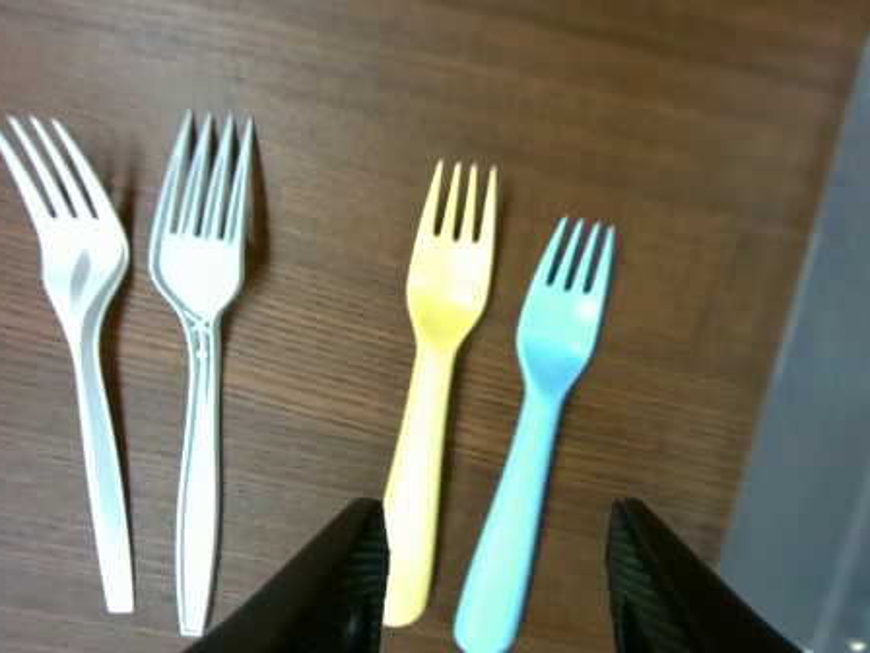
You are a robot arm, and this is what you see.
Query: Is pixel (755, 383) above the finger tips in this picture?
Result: Yes.
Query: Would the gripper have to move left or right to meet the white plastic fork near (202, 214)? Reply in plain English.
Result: The side of the gripper that the white plastic fork near (202, 214) is on is the left.
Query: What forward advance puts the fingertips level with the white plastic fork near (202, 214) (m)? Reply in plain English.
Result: Along the gripper's pointing direction, the white plastic fork near (202, 214) lies ahead of the fingertips by 0.114 meters.
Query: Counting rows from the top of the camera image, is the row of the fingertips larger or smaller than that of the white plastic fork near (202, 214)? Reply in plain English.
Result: The row number is larger for the fingertips.
